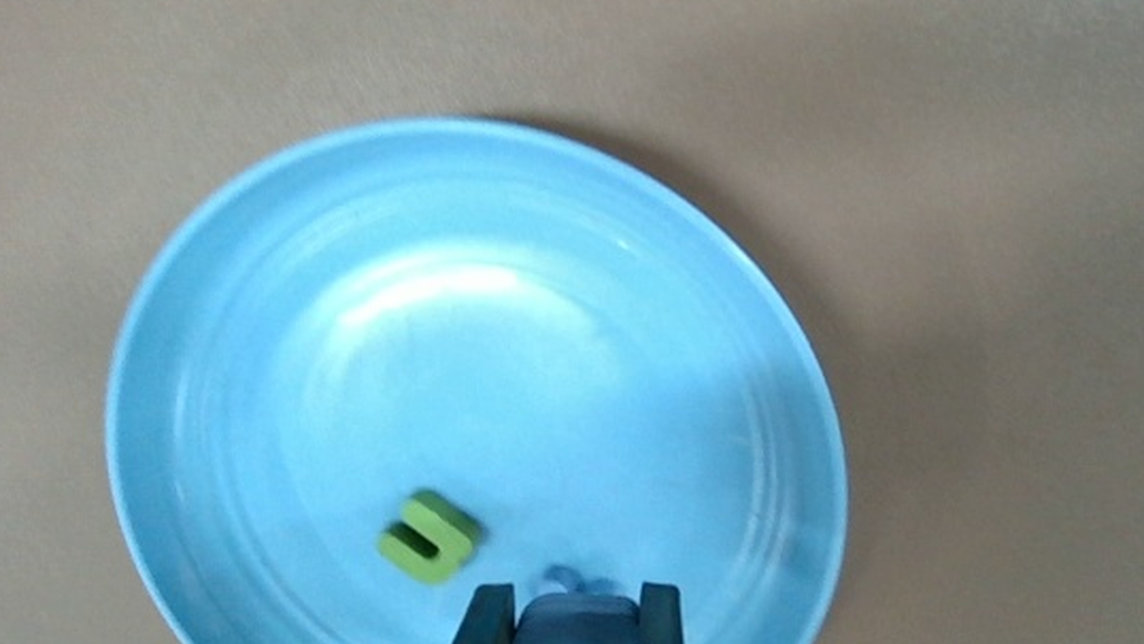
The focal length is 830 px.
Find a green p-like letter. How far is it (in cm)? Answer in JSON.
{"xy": [436, 534], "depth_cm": 23.8}
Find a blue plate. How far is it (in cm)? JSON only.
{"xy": [464, 309], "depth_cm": 22.6}
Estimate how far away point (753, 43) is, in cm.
20.4
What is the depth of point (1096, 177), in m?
0.205
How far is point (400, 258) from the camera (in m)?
0.223
